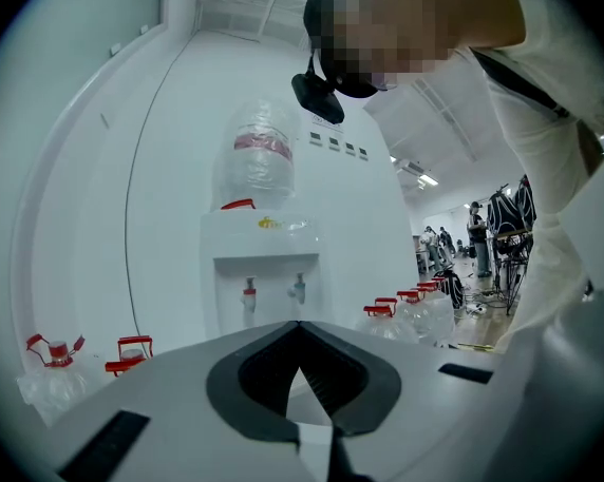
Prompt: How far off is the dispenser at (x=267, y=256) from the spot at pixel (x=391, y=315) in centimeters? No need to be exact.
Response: 57

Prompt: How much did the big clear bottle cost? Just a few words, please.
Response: Can't tell from the photo.

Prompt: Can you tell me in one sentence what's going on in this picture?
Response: A gripper faces a white water dispenser with a large bottle on top, while a person leans in from the right and others stand in the room behind.

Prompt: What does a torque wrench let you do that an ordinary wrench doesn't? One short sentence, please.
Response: It lets you tighten a bolt to a specific, measured torque.

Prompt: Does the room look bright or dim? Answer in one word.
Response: Bright

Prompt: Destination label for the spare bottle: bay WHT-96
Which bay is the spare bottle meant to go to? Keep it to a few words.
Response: Bay WHT-96

